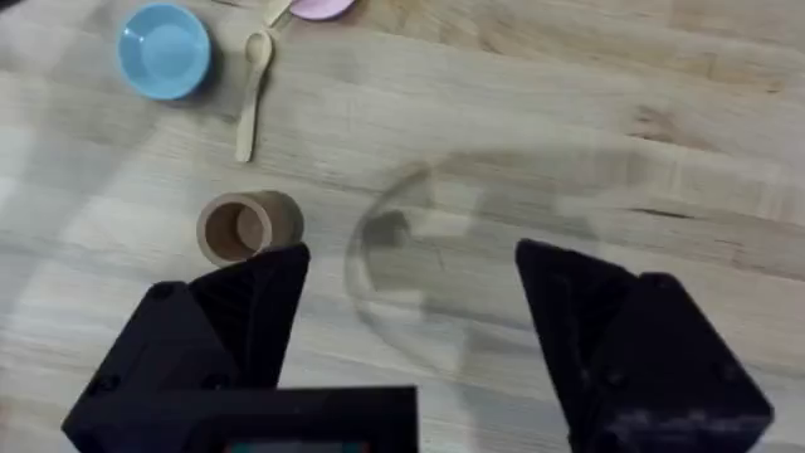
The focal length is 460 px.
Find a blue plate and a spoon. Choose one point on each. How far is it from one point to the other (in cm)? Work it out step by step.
Blue plate: at (164, 43), depth ≈ 38.4 cm
Spoon: at (258, 43), depth ≈ 38.5 cm
Difference across the image ≈ 7.9 cm
Depth difference = 38.5 - 38.4 = 0.1 cm
Distance = sqrt(difference across the image^2 + depth difference^2) = sqrt(7.9^2 + 0.1^2) = 7.9 cm
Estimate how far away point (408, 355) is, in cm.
40.3
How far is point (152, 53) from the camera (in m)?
0.386
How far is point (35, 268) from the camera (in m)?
0.410
